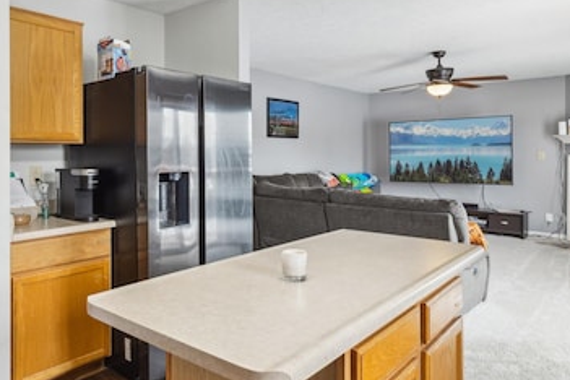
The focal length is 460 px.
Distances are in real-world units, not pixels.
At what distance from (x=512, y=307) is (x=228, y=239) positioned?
2.52m

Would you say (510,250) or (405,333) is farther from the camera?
(510,250)

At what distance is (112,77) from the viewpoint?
2.67 m

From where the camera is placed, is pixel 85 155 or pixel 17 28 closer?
pixel 17 28

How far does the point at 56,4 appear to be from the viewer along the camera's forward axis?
2880 millimetres

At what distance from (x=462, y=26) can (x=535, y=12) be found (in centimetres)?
55

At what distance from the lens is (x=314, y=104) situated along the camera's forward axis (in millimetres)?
7355

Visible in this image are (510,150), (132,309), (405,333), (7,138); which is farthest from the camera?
(510,150)

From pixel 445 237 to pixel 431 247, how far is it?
73.4 inches

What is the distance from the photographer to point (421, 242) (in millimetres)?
2085

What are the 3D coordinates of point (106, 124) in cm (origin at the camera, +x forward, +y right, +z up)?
(266, -109, 40)

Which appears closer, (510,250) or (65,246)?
(65,246)

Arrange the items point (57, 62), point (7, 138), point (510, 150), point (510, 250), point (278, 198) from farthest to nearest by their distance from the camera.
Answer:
point (510, 150)
point (510, 250)
point (278, 198)
point (57, 62)
point (7, 138)

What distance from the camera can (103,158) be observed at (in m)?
2.71

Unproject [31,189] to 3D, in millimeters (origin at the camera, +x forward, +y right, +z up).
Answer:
(2854, -1679, 5)

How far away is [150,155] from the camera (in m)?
2.49

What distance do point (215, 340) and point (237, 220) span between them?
2115 mm

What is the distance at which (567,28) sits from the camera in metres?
4.56

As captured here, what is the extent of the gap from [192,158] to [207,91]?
1.40ft

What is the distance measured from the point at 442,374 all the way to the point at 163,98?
1.85 m

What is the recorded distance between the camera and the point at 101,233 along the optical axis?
2588mm

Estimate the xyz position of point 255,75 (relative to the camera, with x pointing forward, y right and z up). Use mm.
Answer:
(6182, -425, 1562)

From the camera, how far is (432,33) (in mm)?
4513
